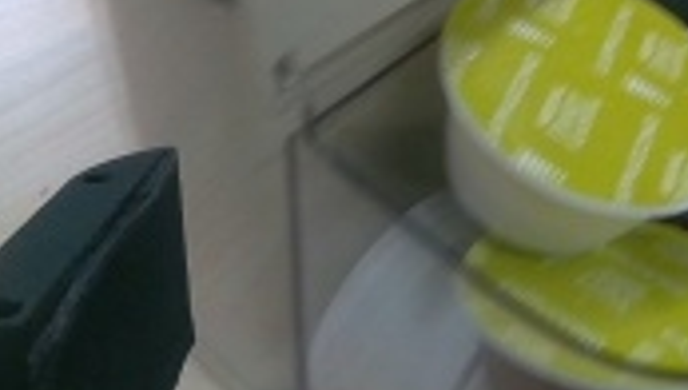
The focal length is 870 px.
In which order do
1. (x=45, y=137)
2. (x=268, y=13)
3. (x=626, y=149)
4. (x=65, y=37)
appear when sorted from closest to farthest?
(x=268, y=13) → (x=626, y=149) → (x=45, y=137) → (x=65, y=37)

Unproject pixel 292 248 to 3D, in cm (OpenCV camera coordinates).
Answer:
(-0.9, 1.0, 16.1)

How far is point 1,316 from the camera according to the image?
68 mm

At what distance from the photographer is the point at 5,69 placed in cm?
31.5

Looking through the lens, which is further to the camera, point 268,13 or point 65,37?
point 65,37

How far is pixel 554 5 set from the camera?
0.163m

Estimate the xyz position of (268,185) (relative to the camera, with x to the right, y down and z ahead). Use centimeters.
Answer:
(-1.3, -0.2, 15.2)

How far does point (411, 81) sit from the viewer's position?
0.158m

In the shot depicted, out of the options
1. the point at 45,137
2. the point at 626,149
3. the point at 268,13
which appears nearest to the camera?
the point at 268,13

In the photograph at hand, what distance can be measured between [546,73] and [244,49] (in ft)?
0.199

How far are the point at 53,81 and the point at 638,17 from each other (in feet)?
0.715

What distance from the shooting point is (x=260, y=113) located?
12.9 cm

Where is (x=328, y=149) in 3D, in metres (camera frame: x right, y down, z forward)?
(-0.002, -0.007, 0.139)

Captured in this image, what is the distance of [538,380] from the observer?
0.137 m

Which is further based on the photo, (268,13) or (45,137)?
(45,137)

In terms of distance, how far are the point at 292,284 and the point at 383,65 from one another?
0.048 metres

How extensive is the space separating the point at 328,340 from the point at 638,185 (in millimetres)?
69

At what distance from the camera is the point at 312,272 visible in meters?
0.163

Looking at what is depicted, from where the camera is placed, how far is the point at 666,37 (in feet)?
0.536

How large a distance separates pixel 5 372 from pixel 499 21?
11.7 centimetres

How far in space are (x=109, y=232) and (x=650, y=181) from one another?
0.318 ft

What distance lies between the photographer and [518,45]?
15.7 cm
